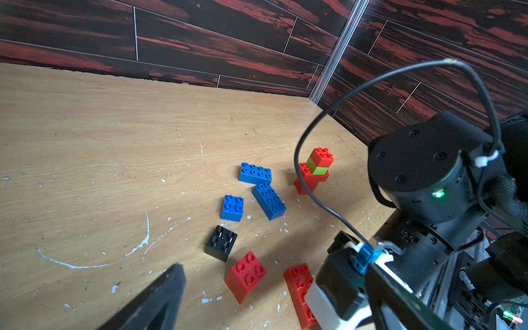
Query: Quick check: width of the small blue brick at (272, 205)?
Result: 34 millimeters
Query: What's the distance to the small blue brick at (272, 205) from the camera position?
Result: 315 millimeters
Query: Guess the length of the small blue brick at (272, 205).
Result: 63 millimeters
